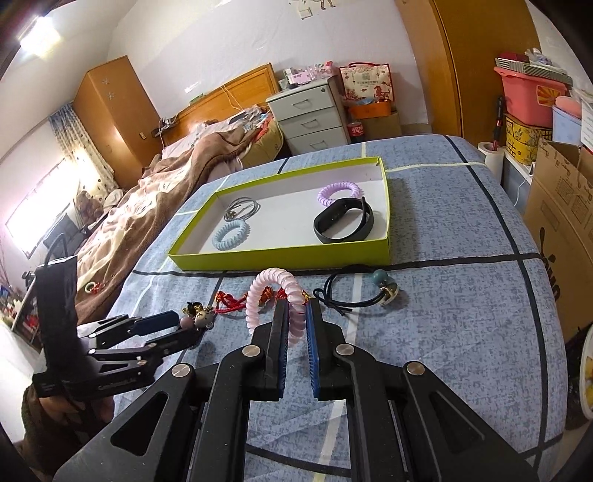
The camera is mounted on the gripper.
Q1. Please tell me the depth of the spot at [403, 69] as seen from the camera. Report lengths in cm. A rough figure will do.
A1. 109

Q2. Please tell me the depth of the spot at [409, 257] as seen from the camera. Report lengths in cm. A rough figure will do.
A2. 18

Q3. Please tell me the depth of the spot at [354, 334] as seen from the camera. Report lengths in cm. A rough figure will do.
A3. 15

Q4. Please tell me the depth of the spot at [262, 88] as seen from the camera. Report lengths in cm. A rough figure will do.
A4. 141

Q5. Please tell me the depth of the spot at [341, 106] as seen from the camera. Report lengths in cm. A rough figure will do.
A5. 122

Q6. Please tell me the depth of the spot at [333, 268] as seen from the camera. Report lengths in cm. A rough figure will do.
A6. 20

Q7. Tell me how far into the scene the spot at [335, 93] sits, measured from the camera. Report lengths in cm. A rough figure will do.
A7. 112

